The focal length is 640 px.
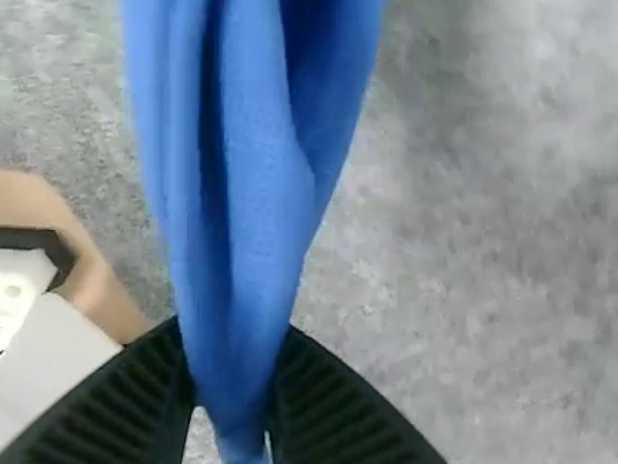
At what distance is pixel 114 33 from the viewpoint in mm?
175

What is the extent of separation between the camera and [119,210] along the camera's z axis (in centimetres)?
20.3

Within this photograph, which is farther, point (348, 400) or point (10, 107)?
point (10, 107)

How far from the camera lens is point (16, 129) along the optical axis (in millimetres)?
191

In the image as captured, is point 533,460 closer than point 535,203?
No

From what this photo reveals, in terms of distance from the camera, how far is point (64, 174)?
19.7 centimetres

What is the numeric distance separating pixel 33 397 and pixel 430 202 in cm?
13.7

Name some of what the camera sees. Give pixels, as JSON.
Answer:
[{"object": "blue shirt", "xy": [236, 90]}]

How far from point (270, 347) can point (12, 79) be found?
0.398ft

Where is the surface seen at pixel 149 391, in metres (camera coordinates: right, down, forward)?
(-0.026, 0.026, 0.105)

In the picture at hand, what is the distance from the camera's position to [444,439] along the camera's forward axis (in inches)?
9.77

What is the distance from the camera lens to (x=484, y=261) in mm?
208

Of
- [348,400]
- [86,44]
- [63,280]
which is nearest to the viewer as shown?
[348,400]

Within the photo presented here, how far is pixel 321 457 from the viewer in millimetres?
93

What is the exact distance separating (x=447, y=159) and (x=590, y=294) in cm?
6.9

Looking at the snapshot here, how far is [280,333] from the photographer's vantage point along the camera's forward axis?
0.120 metres

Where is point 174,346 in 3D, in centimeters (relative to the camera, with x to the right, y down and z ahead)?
(-2.5, 2.1, 11.8)

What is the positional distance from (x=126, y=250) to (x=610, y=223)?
0.152 m
